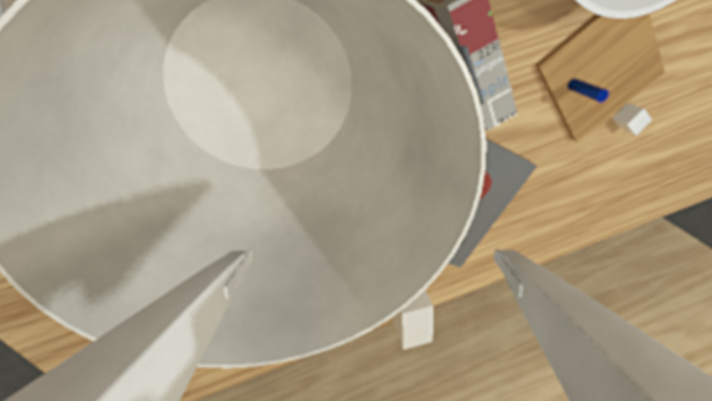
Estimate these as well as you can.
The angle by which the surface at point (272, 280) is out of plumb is 4°.
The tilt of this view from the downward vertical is 35°.
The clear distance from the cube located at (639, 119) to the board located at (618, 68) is 0.4 inches.
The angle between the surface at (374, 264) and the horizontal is 88°.
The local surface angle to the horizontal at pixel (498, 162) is 0°.
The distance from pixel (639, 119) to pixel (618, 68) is 2.7 inches.
